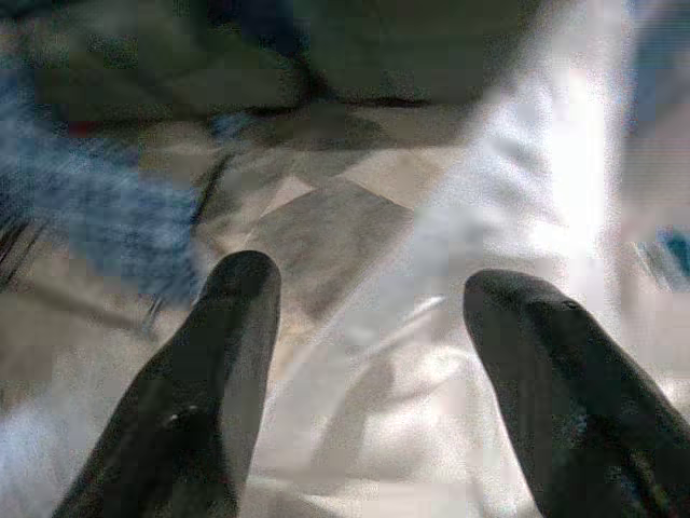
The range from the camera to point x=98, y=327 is 104 cm.
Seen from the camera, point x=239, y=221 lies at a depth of 104 cm.
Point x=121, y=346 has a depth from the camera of 98 cm.
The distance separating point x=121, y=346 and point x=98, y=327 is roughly 11 cm.
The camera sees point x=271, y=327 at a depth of 9 cm.
